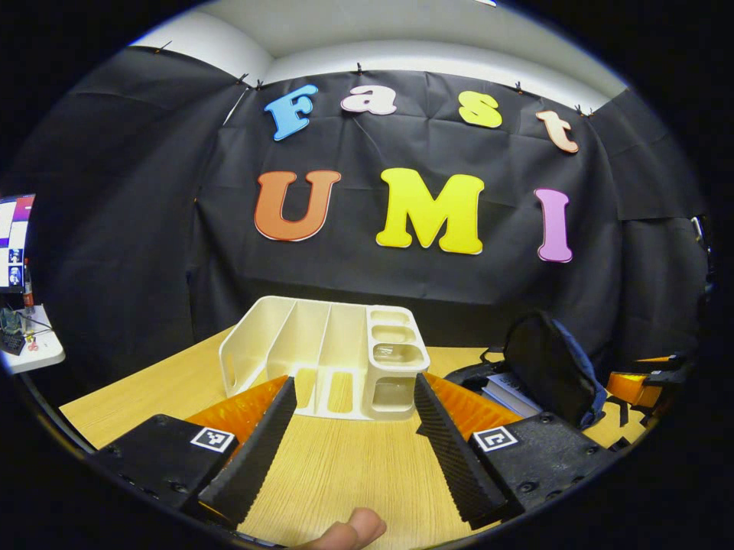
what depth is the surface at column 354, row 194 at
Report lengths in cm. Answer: 73.4 cm
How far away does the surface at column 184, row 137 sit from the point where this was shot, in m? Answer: 0.578 m
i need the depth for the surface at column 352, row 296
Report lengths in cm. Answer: 73.1 cm
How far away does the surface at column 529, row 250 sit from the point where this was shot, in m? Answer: 0.658 m
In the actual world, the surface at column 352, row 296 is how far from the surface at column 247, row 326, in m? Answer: 0.366 m
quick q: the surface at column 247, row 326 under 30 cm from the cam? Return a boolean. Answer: False
